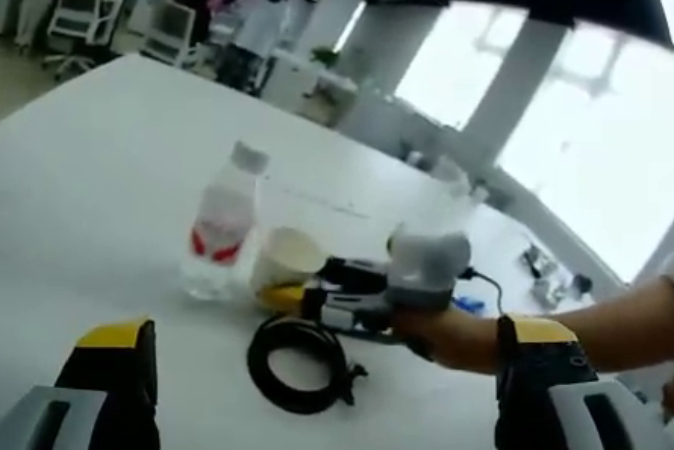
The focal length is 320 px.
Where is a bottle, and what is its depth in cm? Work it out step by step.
Pixel: (229, 202)
Opposite edges: (197, 212), (249, 230)
Size in pixels = √((249 − 197)² + (230 − 212)²) = 55 px
True size ≈ 4.9 cm
Depth = focal length × true size ÷ size in pixels = 320 × 4.9 ÷ 55 = 28.5 cm
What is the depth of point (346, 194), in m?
0.746
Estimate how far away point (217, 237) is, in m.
0.273
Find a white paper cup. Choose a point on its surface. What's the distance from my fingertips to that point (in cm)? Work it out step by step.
Where the fingertips would meet: pixel (310, 310), depth ≈ 12.4 cm
White paper cup: pixel (290, 255), depth ≈ 32.5 cm
Forward = object depth − fingertip depth = 32.5 − 12.4 = 20.1 cm
Right of the fingertips ≈ -2.5 cm
Down from the fingertips ≈ 2.1 cm
Total distance = √(forward² + right² + down²) = √(20.1² + (-2.5)² + 2.1²) = 20.4 cm
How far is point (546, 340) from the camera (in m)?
0.075
